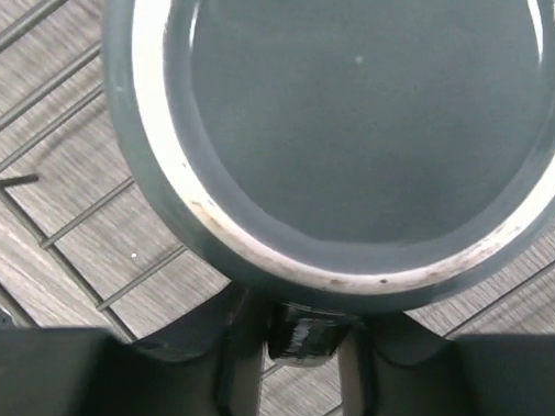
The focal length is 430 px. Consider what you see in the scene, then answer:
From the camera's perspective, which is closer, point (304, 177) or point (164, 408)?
point (164, 408)

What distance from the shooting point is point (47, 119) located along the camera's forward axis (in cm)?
17.6

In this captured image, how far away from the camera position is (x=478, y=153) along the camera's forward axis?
0.236ft

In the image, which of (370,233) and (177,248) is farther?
(177,248)

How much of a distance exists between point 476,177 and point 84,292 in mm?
169

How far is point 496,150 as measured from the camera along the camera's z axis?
0.234 feet

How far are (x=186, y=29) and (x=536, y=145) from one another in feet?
0.20

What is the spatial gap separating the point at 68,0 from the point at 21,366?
6.73 inches

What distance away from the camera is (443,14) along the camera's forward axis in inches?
2.68

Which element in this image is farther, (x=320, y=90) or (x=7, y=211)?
(x=7, y=211)

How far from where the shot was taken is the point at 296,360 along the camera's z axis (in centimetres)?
11.3

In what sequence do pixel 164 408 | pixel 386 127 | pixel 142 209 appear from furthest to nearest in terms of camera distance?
1. pixel 142 209
2. pixel 386 127
3. pixel 164 408

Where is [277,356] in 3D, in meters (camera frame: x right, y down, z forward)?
(0.000, 0.039, 0.113)

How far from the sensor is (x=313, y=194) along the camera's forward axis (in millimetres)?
73

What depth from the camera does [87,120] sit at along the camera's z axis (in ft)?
0.57

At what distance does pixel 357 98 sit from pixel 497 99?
0.02 m

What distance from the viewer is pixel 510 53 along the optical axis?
68mm

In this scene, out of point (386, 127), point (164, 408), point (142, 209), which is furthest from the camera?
point (142, 209)

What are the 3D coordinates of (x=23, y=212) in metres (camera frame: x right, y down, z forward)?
(-0.099, 0.002, 0.175)

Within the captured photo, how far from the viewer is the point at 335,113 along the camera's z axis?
72mm

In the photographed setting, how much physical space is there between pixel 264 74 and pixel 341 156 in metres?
0.02

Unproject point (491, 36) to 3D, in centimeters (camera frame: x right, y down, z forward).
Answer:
(3.5, -2.8, 6.8)

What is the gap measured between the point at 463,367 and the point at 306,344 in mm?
75
